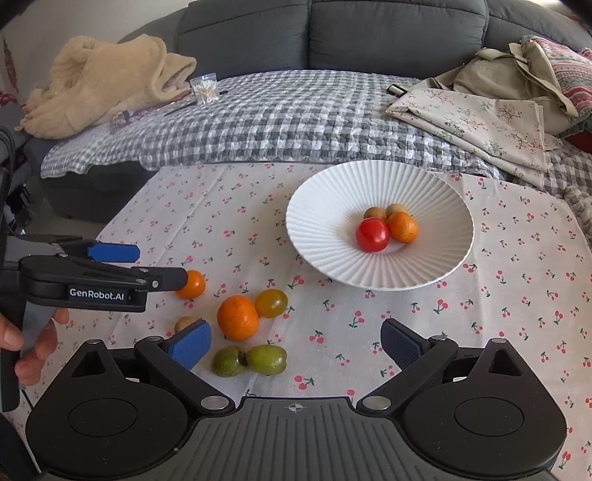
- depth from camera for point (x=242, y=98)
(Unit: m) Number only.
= 0.578
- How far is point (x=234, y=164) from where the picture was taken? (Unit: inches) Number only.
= 19.1
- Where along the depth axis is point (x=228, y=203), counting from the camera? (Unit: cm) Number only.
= 41.5
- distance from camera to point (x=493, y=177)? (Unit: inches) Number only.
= 13.3
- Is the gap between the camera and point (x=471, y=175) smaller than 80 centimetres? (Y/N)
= Y
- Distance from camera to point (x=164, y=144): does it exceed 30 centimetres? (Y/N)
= Y
